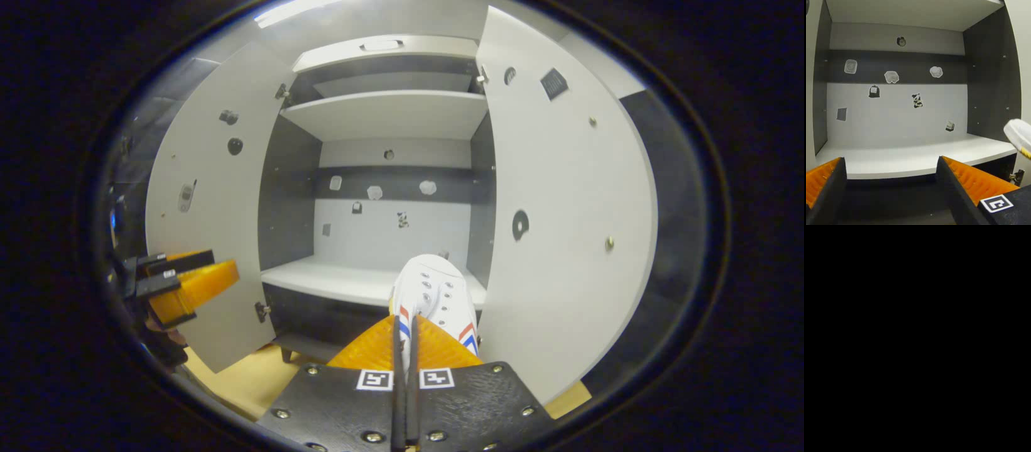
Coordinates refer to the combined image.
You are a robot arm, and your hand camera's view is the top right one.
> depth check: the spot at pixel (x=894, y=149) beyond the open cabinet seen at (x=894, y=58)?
No
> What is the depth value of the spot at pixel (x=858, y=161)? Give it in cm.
Its depth is about 36.9 centimeters.
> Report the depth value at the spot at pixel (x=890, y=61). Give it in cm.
Estimated at 57.7 centimeters.
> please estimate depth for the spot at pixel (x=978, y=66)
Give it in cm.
Close to 59.0 centimeters.
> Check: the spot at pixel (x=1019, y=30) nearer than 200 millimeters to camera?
No
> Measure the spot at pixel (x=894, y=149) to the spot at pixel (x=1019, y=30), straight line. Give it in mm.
Roughly 481 millimeters.
